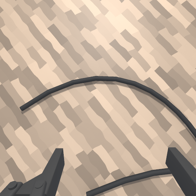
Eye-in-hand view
Of point x=184, y=180 and point x=50, y=152, the more distant from the viewpoint is point x=50, y=152.
The distance of point x=1, y=31 from point x=184, y=180 is about 284 mm.
The range from the camera to point x=1, y=31 is 212 mm.
